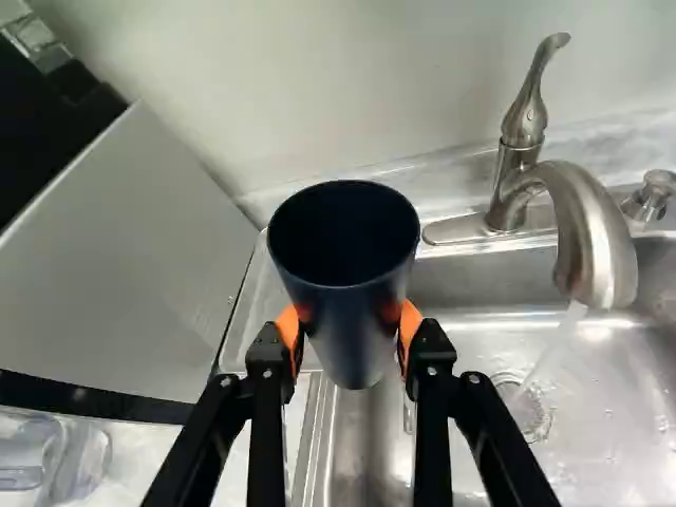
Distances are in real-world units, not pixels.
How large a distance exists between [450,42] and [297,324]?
397mm

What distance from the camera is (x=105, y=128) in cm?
30.4

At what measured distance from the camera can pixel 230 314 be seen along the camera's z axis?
18.42 inches

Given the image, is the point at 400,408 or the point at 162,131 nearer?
the point at 162,131

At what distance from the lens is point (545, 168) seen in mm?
229

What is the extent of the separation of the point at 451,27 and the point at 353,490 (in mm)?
624

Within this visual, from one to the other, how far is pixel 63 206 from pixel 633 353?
0.850 metres

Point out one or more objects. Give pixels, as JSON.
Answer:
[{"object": "cup", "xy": [346, 312]}]

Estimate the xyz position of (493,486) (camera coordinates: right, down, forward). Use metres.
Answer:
(0.054, 0.082, 0.092)

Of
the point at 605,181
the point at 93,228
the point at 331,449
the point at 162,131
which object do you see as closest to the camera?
the point at 93,228

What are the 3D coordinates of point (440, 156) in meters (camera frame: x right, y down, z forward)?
(0.162, -0.188, 0.439)

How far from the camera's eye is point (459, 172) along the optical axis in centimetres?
44.7

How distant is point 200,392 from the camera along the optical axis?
0.386 metres

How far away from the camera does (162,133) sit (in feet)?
1.202

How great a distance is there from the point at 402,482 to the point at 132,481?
0.434m

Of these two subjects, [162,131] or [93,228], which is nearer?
[93,228]

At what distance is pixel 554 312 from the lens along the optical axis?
502 millimetres

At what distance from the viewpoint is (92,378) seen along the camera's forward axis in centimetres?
26.4
